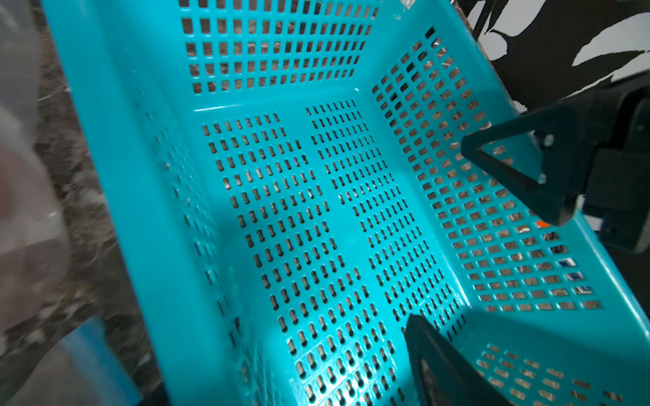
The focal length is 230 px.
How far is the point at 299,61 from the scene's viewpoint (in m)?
0.201

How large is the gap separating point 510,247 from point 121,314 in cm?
29.4

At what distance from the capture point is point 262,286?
0.161 metres

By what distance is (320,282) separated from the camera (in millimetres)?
179

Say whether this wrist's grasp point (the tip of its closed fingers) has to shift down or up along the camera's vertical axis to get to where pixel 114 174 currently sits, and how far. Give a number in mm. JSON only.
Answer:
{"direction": "up", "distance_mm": 57}

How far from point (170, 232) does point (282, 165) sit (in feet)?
0.440

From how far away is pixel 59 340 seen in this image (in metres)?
0.119

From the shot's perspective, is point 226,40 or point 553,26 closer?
point 226,40

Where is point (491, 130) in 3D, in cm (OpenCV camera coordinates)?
(11.5, -4.2, 15.2)

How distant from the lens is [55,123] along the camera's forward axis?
147 mm

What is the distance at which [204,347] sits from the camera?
0.064 meters

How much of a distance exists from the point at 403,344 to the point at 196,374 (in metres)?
0.180

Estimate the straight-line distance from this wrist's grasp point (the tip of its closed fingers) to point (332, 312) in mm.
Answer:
88

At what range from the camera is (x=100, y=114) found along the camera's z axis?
70 mm

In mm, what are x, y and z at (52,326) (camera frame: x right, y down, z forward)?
(-140, 64, 120)

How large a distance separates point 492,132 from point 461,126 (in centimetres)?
5.9

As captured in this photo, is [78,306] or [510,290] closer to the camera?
[78,306]

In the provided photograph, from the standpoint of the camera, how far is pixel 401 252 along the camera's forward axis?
0.220m

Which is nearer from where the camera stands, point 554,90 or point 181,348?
point 181,348

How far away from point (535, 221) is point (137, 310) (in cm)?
29.0

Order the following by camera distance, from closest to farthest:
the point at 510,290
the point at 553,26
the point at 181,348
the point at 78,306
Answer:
the point at 181,348 < the point at 78,306 < the point at 510,290 < the point at 553,26

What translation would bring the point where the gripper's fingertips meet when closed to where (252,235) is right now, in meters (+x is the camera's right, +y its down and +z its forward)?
(-0.050, -0.024, 0.073)

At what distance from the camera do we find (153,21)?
4.85 inches

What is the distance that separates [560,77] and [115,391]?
747 mm

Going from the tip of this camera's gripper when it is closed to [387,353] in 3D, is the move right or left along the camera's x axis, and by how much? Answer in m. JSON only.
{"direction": "right", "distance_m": 0.055}

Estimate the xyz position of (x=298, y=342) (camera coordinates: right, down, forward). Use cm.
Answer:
(-1.4, 9.5, 15.9)

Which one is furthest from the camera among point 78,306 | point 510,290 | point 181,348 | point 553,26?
point 553,26
